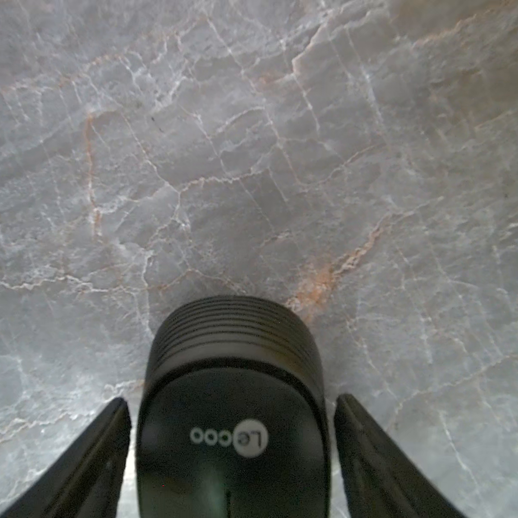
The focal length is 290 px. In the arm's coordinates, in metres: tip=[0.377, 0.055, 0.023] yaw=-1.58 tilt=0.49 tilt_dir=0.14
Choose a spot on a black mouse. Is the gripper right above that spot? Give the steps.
Black mouse: at (232, 426)
Spot straight below the gripper: (227, 417)
Gap right in the image ≈ 0.002 m
Gap up in the image ≈ 0.007 m, after correcting for the viewing angle (in raw pixels, the point is below the landing spot)
Image right, in the arm's axes = (cos(yaw), sin(yaw)) = (cos(-1.58), sin(-1.58)) = (-0.009, -1.000)
Image up, in the arm's axes = (-sin(yaw), cos(yaw)) = (1.000, -0.009)
Move = gap right × image right + gap up × image up = 0.002 × (-0.009, -1.000) + 0.007 × (1.000, -0.009) = (0.007, -0.002) m
Target = tip + move = (0.377, 0.055) + (0.007, -0.002) = (0.384, 0.053) m
Length of the move = √(0.007² + (-0.002)²) = 0.007 m
Lined up (within 0.02 m)? 0.007 < 0.02, so yes
